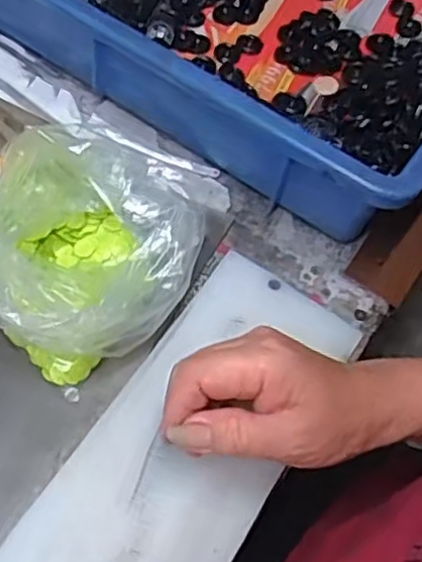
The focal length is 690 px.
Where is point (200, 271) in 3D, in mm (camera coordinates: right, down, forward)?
(-8, -6, 431)

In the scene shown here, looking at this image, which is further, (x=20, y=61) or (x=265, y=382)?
(x=20, y=61)

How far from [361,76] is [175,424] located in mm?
311

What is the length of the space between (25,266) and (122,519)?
139 millimetres

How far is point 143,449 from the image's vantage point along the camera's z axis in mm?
356

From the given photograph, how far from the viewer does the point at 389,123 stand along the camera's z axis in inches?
18.64

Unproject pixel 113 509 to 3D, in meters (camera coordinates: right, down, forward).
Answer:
(-0.050, 0.114, 0.340)

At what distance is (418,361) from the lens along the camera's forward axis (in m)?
0.37

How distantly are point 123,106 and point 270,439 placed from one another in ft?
0.88

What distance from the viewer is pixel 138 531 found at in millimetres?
339

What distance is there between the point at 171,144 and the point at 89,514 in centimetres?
25.2

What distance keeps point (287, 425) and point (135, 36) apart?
24.4 cm

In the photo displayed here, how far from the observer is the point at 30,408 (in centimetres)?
36.7

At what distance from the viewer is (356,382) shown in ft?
1.12

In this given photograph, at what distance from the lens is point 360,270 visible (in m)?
0.44

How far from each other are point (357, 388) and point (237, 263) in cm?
11.7

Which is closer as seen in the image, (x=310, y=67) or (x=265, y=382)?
(x=265, y=382)

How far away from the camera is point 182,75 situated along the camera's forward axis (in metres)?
0.41

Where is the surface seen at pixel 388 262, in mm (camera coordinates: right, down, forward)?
(108, -12, 448)

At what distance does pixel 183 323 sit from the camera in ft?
1.30
